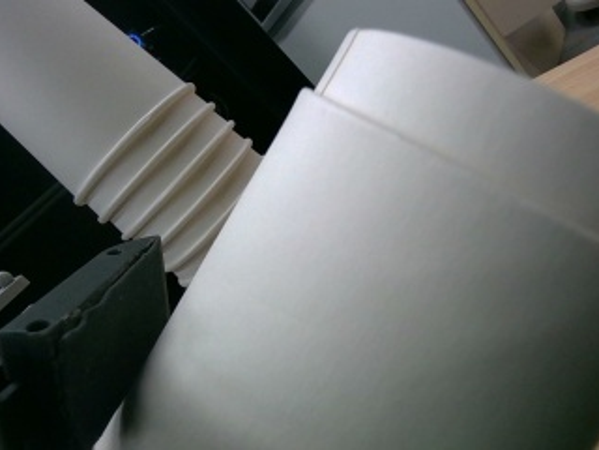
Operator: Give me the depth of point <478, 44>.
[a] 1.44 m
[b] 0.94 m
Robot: [a]
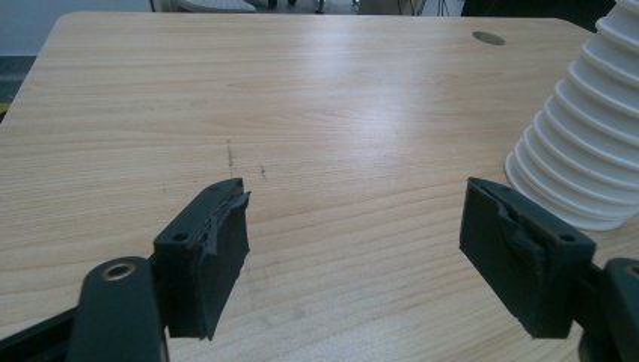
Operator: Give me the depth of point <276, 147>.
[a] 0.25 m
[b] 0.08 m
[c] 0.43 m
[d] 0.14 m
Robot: [a]
